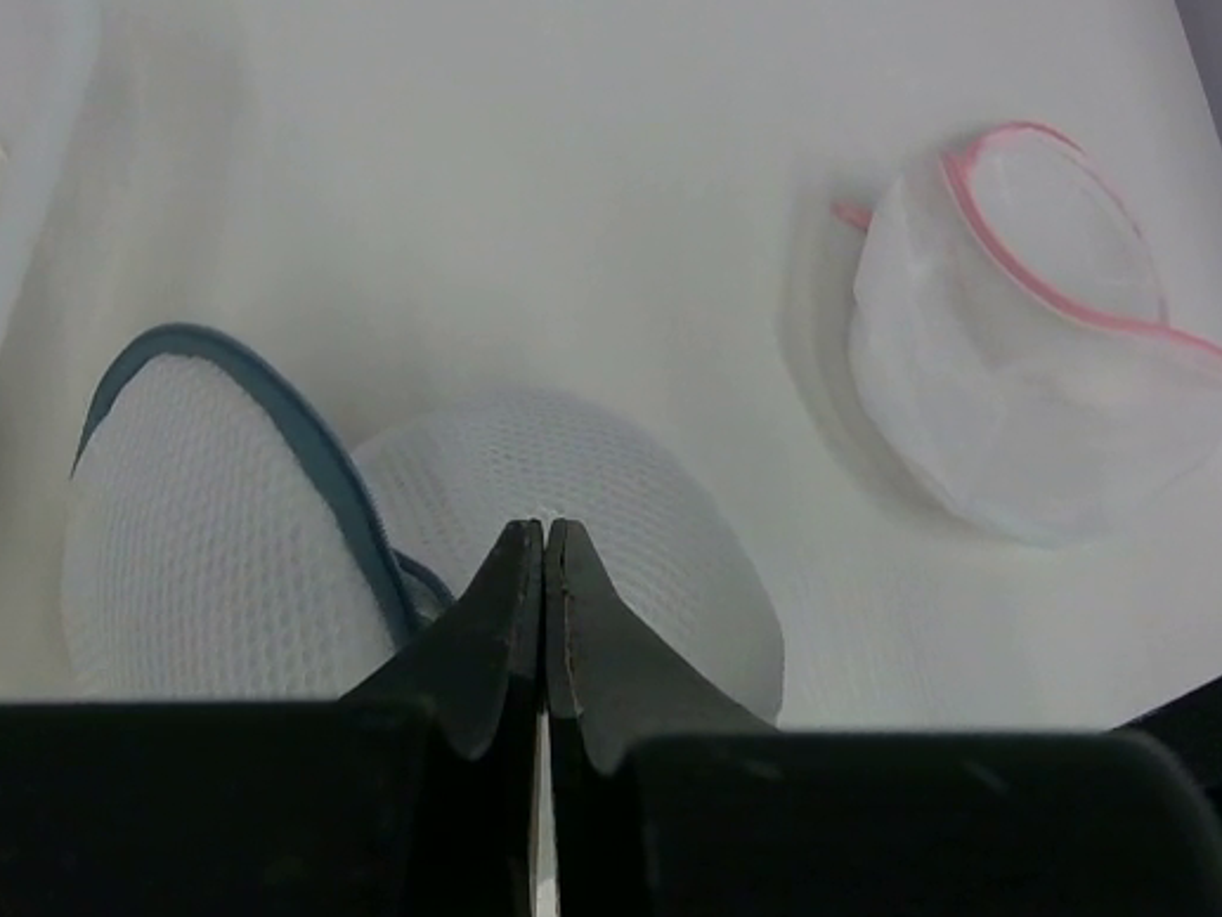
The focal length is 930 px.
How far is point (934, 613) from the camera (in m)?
0.450
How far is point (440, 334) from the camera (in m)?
0.403
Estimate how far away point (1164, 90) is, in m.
0.589
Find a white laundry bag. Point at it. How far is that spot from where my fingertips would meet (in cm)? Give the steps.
Where the fingertips would meet: at (545, 546), depth ≈ 14.9 cm
White laundry bag: at (1024, 367), depth ≈ 44.1 cm
Ahead = object depth − fingertip depth = 44.1 − 14.9 = 29.2 cm
Right of the fingertips ≈ 23.2 cm
Down from the fingertips ≈ -4.8 cm
Total distance = √(ahead² + right² + down²) = √(29.2² + 23.2² + (-4.8)²) = 37.6 cm
